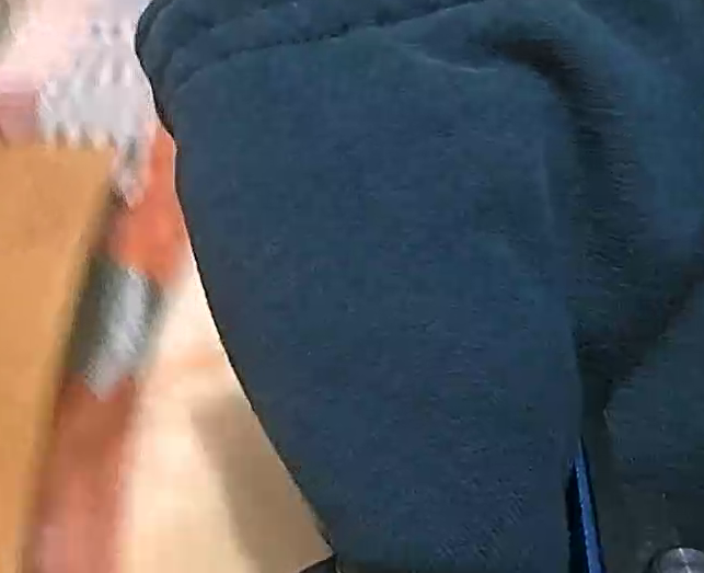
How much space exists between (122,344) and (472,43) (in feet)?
1.322

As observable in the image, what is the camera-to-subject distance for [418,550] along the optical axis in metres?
0.080

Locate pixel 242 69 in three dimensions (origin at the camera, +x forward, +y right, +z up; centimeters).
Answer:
(10.7, -1.9, 3.5)

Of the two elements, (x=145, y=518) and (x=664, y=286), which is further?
(x=145, y=518)

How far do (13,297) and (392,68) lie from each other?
0.357 meters

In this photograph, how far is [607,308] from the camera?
0.097 metres

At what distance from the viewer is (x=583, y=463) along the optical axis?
85 mm

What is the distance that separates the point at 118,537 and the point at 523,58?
26.0cm

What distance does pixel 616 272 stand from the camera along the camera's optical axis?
97 mm

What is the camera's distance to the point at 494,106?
4.06 inches

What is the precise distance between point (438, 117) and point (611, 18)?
36mm

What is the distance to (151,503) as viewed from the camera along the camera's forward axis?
0.930 feet

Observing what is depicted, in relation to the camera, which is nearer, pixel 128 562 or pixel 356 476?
pixel 356 476

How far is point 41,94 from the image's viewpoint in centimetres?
55.2

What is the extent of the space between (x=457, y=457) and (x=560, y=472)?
0.55 inches

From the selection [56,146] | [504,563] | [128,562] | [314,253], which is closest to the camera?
[504,563]

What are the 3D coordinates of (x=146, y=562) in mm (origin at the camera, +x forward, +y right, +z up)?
(262, -93, -114)

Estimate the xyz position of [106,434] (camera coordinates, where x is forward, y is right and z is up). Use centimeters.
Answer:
(38.9, -15.4, -8.8)

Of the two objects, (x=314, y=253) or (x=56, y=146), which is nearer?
(x=314, y=253)

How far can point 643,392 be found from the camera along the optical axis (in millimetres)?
95

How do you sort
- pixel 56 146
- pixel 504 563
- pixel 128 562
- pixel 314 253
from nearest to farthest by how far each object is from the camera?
1. pixel 504 563
2. pixel 314 253
3. pixel 128 562
4. pixel 56 146

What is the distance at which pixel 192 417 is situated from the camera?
316 mm
